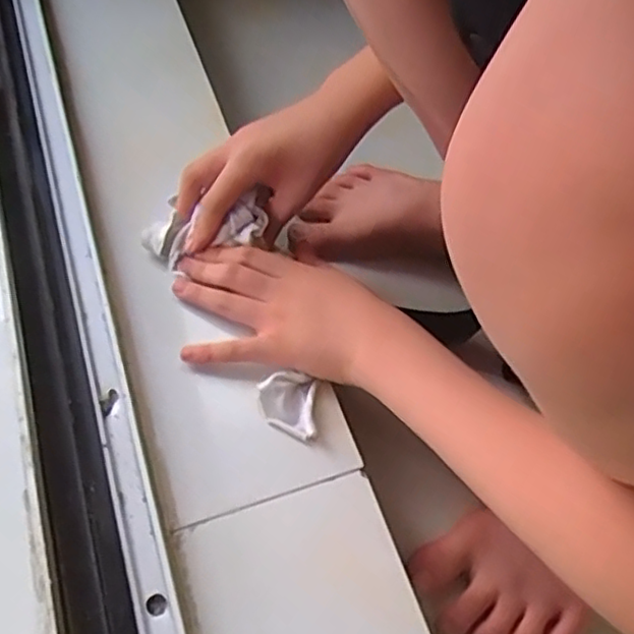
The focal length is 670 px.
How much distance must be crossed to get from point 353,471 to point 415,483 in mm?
69

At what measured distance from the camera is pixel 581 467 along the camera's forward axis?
31.3 centimetres

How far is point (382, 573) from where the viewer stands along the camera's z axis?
1.246 ft

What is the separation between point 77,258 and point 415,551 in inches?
11.38

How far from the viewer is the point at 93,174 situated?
49.7cm

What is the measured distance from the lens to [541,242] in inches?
5.28

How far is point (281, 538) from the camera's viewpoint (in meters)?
0.377

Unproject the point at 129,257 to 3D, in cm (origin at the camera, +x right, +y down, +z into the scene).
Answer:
(-13.5, -4.3, 48.0)

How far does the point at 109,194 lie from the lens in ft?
1.652

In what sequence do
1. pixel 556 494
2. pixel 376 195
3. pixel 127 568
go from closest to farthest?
pixel 556 494, pixel 127 568, pixel 376 195

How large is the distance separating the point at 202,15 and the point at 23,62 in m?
0.185

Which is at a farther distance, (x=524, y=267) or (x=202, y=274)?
(x=202, y=274)

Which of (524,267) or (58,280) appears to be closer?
(524,267)

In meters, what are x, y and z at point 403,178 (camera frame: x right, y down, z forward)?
(0.074, -0.119, 0.571)

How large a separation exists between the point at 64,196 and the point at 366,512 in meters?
0.293

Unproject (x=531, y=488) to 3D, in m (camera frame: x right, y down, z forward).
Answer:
(0.103, 0.082, 0.324)

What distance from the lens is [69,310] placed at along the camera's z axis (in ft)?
1.364

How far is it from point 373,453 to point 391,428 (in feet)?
0.067

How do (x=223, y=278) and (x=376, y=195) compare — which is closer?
(x=223, y=278)

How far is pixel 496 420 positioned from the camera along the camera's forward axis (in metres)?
0.352

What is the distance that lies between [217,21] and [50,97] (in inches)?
8.26

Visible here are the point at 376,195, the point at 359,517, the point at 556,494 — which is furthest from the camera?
the point at 376,195

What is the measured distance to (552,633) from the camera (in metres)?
0.406
